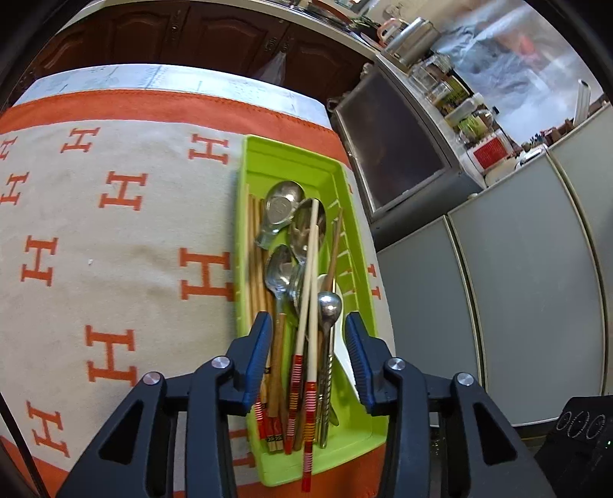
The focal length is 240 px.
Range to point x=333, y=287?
21.8 cm.
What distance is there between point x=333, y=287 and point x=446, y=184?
48.1 cm.
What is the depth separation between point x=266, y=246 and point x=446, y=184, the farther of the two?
28.2 cm.
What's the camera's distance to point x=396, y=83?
57.5 cm.
